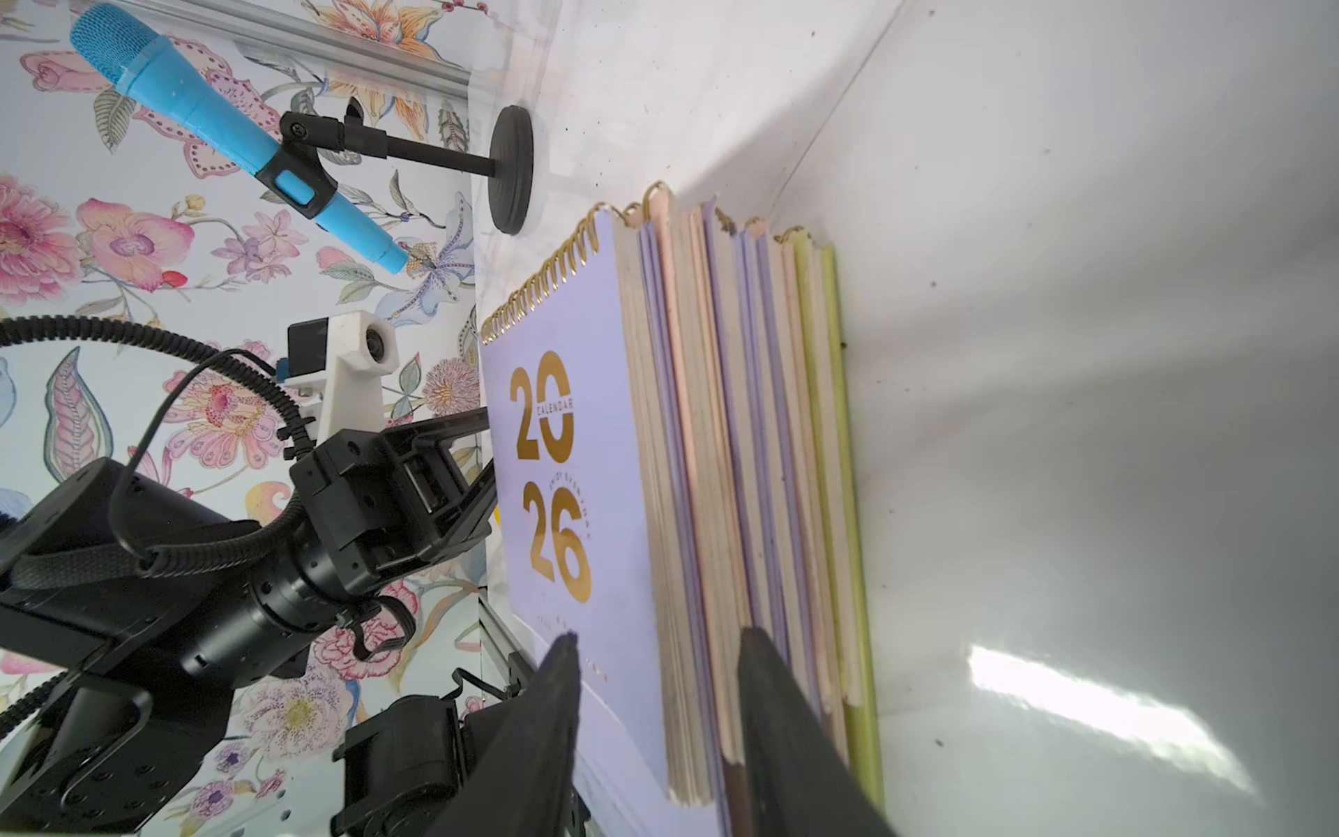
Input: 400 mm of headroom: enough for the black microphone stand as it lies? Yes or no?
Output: yes
